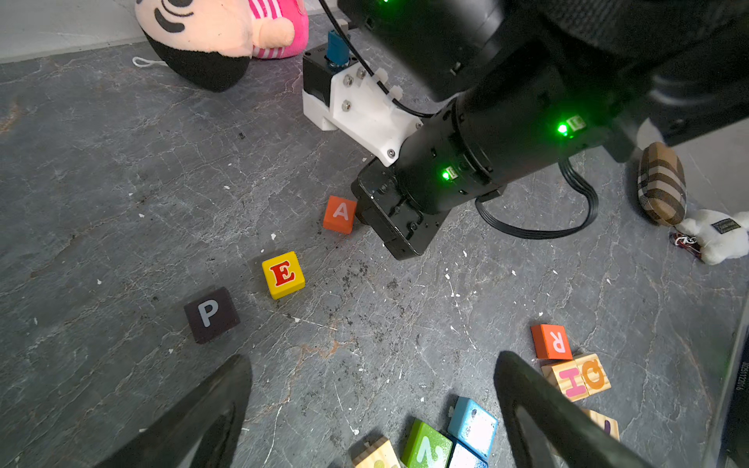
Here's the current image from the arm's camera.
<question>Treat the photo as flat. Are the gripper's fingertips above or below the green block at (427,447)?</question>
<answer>above</answer>
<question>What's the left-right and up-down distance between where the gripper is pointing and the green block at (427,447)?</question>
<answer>right by 41 mm, down by 144 mm</answer>
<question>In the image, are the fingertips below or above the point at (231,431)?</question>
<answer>above</answer>
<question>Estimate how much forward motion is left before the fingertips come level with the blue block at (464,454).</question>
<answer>42 mm</answer>
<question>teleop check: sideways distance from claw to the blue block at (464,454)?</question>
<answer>right by 70 mm</answer>
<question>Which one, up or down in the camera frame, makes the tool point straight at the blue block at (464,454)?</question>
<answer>down</answer>
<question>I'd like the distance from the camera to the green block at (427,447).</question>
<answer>198 mm</answer>
